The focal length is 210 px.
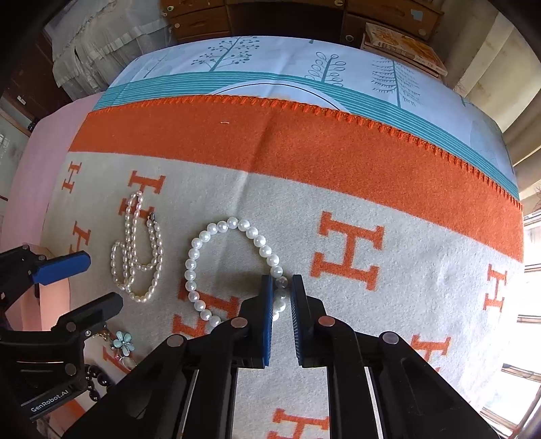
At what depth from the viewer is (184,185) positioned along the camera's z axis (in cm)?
14.6

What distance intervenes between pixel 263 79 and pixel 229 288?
19.4 centimetres

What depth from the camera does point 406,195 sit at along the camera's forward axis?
0.443 ft

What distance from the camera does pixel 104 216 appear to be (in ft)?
0.48

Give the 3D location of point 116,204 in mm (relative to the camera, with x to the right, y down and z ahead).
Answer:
(-153, -26, 148)

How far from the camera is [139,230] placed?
0.14m

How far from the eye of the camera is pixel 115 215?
0.15 metres

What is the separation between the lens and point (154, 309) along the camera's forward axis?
12.9 cm

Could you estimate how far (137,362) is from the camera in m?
0.12

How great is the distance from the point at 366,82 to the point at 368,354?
0.23 metres

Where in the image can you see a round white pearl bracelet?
(233, 267)

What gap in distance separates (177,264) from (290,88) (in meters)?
0.18

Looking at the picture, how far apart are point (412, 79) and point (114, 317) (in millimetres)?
411

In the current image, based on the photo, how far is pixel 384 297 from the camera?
0.403 ft

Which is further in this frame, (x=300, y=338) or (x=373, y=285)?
(x=373, y=285)

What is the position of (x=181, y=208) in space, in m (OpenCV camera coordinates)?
(-0.074, -0.018, 0.143)

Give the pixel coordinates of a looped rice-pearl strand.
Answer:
(133, 251)

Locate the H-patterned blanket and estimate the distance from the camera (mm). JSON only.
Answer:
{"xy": [372, 297], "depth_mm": 124}

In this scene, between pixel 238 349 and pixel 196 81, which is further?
pixel 196 81

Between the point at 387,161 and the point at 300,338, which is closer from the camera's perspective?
the point at 300,338
